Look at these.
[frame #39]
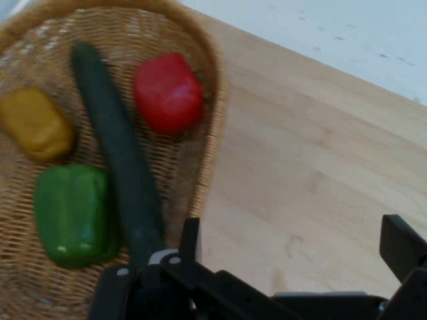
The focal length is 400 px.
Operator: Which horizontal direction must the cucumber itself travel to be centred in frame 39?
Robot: right
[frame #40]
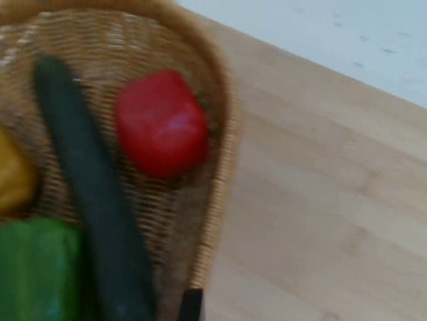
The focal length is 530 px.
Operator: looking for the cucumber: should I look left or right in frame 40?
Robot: left
